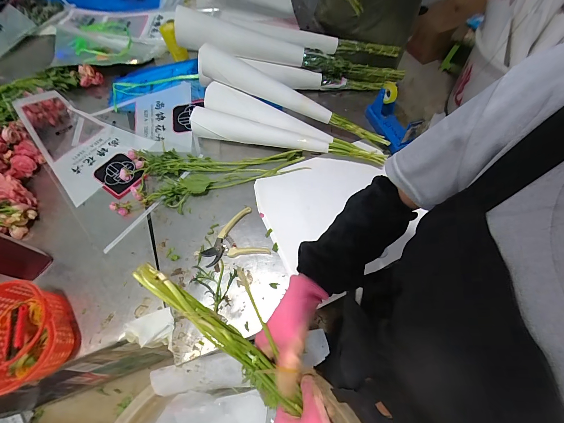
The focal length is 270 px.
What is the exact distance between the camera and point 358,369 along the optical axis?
48.0cm

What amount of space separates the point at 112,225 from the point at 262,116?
51.4 cm

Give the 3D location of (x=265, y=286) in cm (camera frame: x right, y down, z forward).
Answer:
(-3.7, 17.3, 61.7)

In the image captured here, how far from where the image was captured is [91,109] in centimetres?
94.6

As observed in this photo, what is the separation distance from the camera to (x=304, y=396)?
31.5cm

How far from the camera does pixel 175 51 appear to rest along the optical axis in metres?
1.025

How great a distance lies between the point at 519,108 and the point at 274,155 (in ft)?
2.013

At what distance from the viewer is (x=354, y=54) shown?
1.052 m

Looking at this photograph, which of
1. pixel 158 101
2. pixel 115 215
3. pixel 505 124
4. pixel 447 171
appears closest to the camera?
pixel 505 124

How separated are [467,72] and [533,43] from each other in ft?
1.328

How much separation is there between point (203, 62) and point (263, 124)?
0.266 meters

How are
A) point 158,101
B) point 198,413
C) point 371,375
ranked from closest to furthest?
point 371,375 < point 198,413 < point 158,101

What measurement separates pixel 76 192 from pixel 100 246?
0.201 metres

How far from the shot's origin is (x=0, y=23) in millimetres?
1084

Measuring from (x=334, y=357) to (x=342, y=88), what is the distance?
836 mm

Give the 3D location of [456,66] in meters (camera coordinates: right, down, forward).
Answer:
(1.467, -1.219, 2.238)

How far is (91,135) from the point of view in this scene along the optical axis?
34.25 inches

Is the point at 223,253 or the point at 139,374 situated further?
the point at 139,374

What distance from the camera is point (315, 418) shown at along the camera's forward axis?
29.4cm

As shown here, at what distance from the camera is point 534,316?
0.180m

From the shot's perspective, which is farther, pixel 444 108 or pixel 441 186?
pixel 444 108

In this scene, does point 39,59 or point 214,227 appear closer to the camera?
point 214,227

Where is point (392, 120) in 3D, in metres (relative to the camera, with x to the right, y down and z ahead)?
(0.336, -0.277, 0.808)
